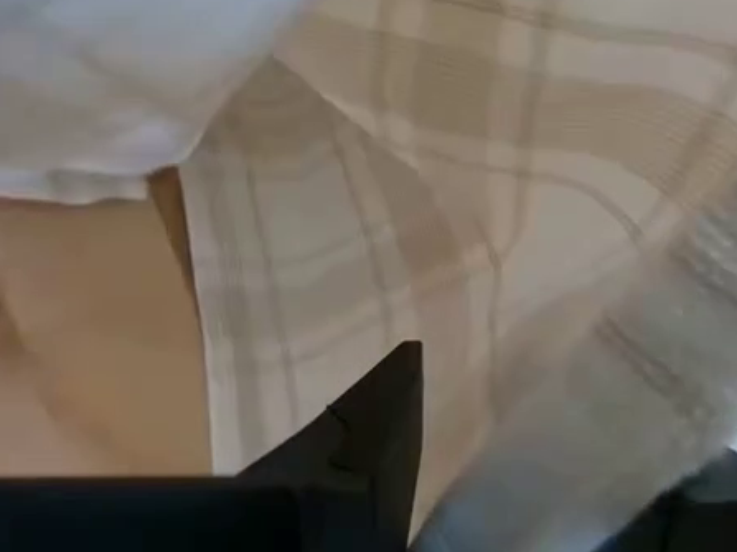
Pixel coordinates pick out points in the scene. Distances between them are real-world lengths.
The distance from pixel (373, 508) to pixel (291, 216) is 0.150 metres.
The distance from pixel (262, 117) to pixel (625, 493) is 0.175 metres.
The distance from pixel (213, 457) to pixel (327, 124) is 0.120 metres.
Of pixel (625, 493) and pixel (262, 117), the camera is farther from pixel (262, 117).
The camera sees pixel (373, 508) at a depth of 0.058 metres.
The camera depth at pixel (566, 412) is 0.066 metres.
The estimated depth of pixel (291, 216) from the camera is 0.198 metres.
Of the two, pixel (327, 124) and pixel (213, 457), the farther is pixel (327, 124).
